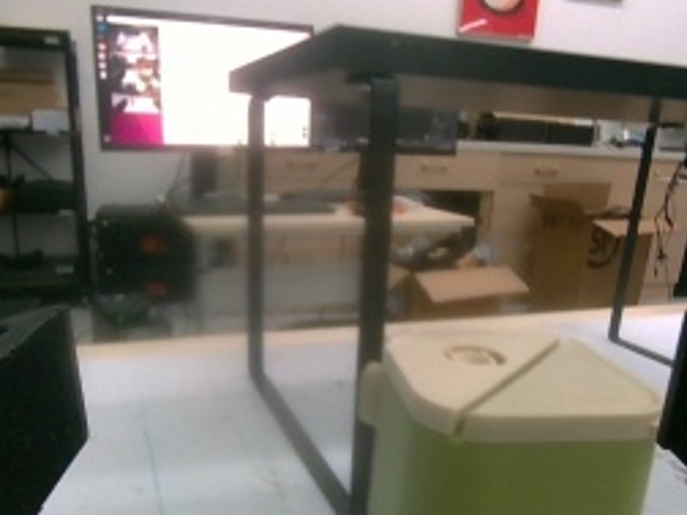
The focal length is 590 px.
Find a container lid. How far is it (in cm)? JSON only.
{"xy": [513, 385], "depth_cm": 13.8}
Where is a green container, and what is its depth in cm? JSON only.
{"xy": [516, 420], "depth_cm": 12.4}
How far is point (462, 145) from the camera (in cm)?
273.6
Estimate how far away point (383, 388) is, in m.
0.156
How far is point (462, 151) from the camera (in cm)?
274.7
